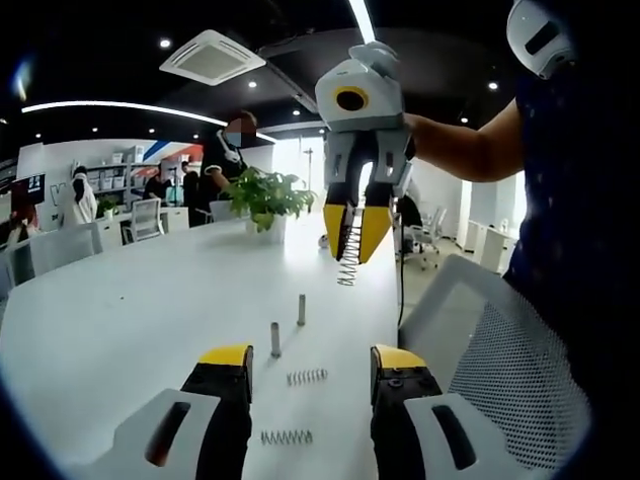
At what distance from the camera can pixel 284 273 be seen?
60.3cm

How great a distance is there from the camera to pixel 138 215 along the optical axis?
204.4 cm

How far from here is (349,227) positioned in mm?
188

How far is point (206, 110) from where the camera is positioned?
382.6 centimetres

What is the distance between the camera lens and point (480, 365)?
0.511 feet

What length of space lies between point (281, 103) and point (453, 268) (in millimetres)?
5190

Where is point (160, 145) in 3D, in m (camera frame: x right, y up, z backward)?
(-3.897, 2.381, -3.825)

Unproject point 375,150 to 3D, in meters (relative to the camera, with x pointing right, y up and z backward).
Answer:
(0.053, 0.087, -0.191)

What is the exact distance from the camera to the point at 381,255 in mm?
827

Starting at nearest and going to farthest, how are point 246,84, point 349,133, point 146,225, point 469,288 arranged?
point 349,133 → point 469,288 → point 146,225 → point 246,84

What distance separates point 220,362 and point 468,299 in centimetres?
29.7

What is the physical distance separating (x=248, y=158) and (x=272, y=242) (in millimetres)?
6022

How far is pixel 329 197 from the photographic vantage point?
0.193 meters

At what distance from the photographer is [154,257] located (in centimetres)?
64.6

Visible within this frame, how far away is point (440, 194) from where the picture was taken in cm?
452.1

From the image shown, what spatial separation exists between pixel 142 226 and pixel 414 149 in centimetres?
311.2

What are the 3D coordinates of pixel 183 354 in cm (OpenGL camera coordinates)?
(-20.8, -17.3, -24.4)

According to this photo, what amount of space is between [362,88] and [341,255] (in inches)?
5.67

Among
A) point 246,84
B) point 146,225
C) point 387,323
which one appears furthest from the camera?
point 246,84

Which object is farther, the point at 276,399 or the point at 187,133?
the point at 187,133

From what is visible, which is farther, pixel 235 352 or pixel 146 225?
pixel 146 225

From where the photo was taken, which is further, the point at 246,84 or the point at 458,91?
the point at 246,84

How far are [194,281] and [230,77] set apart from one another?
2.764 metres
